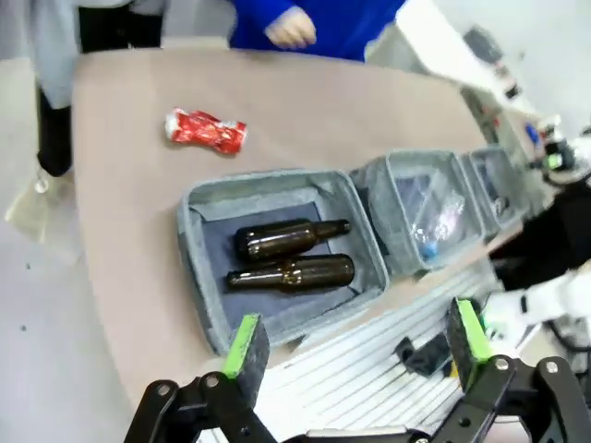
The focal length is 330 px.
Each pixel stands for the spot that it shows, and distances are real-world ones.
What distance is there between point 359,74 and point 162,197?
603 millimetres

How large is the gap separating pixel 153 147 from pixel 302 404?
20.94 inches

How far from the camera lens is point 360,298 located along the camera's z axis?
489mm

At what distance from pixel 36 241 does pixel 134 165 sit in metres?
1.036

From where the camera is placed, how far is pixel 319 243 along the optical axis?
1.695ft

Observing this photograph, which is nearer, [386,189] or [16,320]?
[386,189]

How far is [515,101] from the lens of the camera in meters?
1.806

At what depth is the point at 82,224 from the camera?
1.292 ft

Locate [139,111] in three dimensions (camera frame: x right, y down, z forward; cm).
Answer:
(-25.4, -18.8, 48.5)

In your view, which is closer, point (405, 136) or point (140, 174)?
point (140, 174)

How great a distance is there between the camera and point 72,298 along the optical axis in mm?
1087

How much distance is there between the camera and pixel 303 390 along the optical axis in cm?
59.4

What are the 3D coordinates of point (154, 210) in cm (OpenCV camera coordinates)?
(-20.1, -2.2, 44.9)

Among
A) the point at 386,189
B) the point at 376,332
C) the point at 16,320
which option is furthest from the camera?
the point at 16,320

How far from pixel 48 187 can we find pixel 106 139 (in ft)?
3.384

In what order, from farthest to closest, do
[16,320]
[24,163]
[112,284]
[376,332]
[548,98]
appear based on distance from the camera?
[548,98] → [24,163] → [16,320] → [376,332] → [112,284]

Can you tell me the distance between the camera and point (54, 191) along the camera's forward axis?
45.42 inches

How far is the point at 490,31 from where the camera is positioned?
2551mm

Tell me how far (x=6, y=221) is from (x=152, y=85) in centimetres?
111.9

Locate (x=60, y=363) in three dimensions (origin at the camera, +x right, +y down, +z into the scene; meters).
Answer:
(-0.899, 0.523, 0.981)

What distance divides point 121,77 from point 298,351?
0.541 m

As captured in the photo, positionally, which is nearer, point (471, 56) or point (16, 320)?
point (16, 320)

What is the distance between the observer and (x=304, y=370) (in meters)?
0.609
